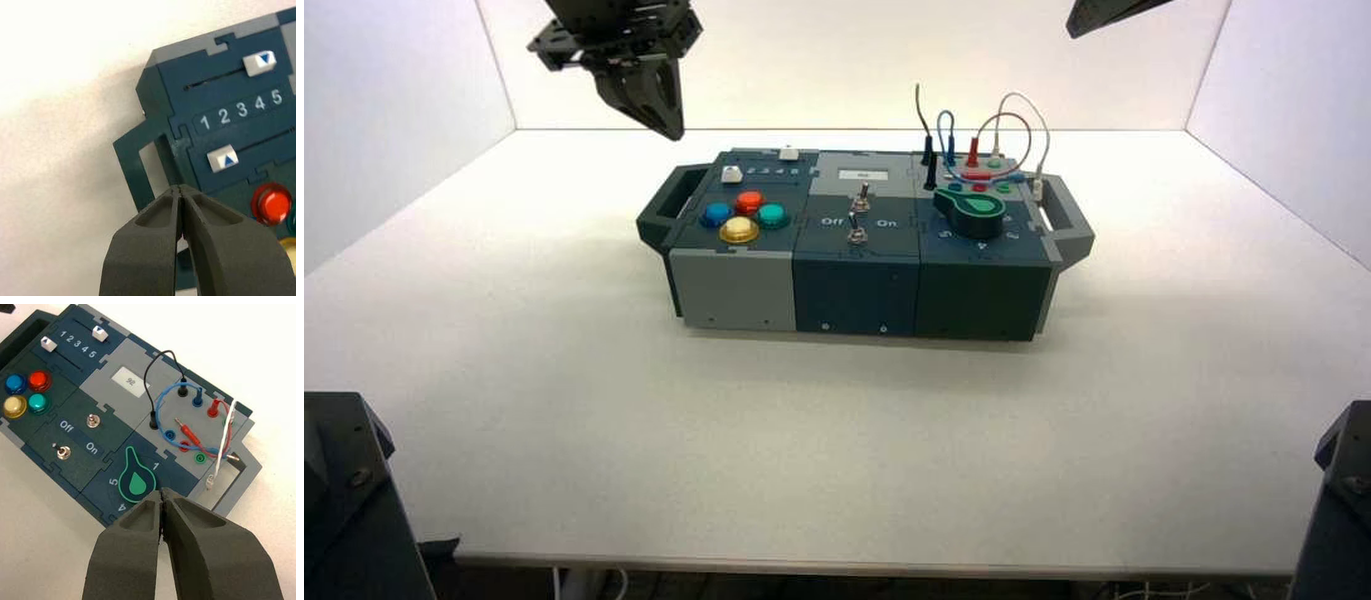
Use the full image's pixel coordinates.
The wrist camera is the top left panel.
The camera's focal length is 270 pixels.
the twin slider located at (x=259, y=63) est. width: 1.5 cm
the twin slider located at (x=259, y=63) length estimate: 2.1 cm
